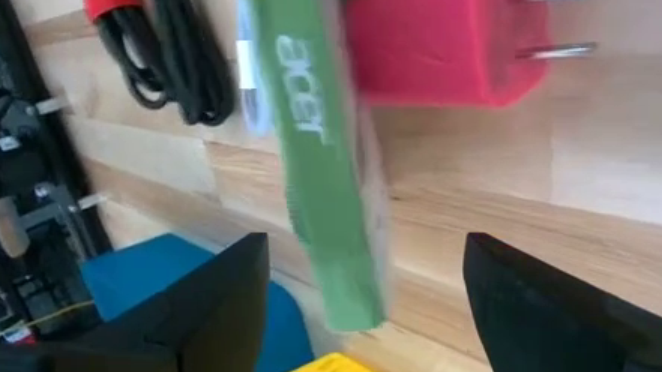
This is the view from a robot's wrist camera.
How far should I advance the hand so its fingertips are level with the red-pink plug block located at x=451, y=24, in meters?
Around 0.014 m to go.
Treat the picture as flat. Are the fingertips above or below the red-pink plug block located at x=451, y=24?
In the picture, the fingertips are below the red-pink plug block located at x=451, y=24.
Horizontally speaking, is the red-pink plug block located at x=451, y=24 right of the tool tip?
Yes.
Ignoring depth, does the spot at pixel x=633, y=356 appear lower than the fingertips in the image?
Yes.
